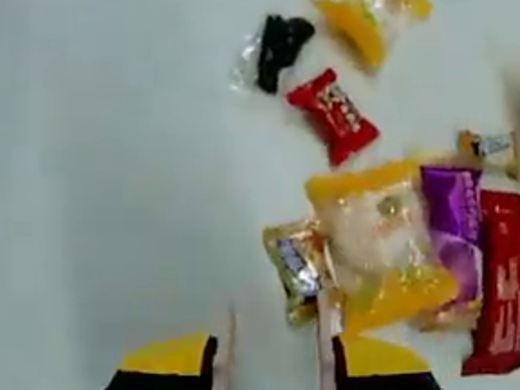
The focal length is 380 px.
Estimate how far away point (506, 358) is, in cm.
14.5
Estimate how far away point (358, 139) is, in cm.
18.2
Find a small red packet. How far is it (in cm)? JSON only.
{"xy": [504, 322], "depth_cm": 14.8}
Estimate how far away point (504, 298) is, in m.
0.151
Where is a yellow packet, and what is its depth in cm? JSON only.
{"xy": [371, 213], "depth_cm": 15.9}
